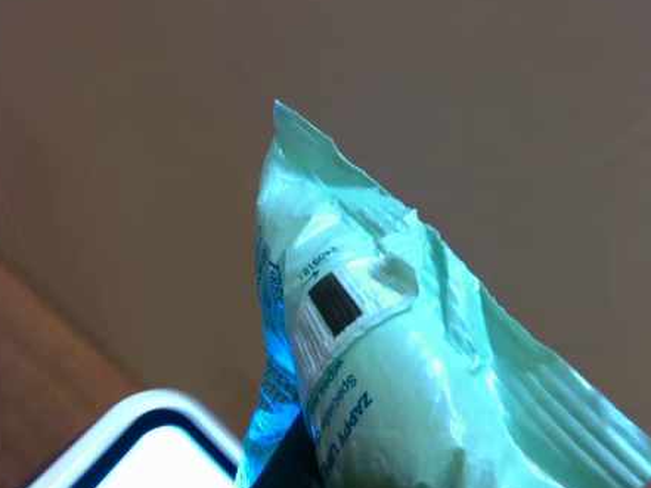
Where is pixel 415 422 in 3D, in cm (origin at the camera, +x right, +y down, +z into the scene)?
(1.1, 2.3, 6.0)

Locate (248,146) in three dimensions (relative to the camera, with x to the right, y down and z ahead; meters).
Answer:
(-0.035, -0.045, 0.225)

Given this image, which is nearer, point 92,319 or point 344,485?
point 344,485

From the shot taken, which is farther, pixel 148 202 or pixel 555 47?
pixel 148 202

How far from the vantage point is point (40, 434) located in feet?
0.777

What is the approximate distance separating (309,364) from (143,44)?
0.193 meters

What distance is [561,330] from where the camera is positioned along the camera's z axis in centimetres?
23.6

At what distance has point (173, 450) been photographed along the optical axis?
0.590ft

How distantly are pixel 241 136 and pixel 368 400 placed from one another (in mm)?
181

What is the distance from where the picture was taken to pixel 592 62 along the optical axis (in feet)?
0.630

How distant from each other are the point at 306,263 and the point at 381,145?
14.8cm

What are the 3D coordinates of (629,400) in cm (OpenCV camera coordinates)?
(16.6, 8.6, 24.5)

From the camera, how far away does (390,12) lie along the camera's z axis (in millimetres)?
197

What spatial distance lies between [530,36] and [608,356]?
0.166 metres

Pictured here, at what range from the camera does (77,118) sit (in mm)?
230

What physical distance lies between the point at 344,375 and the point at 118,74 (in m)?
0.204

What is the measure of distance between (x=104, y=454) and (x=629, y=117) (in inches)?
9.54

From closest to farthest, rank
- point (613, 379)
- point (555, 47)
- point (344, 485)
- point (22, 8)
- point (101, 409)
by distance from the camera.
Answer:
point (344, 485)
point (555, 47)
point (22, 8)
point (613, 379)
point (101, 409)

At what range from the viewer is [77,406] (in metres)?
0.258

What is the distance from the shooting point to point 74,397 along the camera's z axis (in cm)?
26.0

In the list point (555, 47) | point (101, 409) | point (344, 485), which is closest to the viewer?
point (344, 485)

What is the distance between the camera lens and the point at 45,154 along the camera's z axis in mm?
238
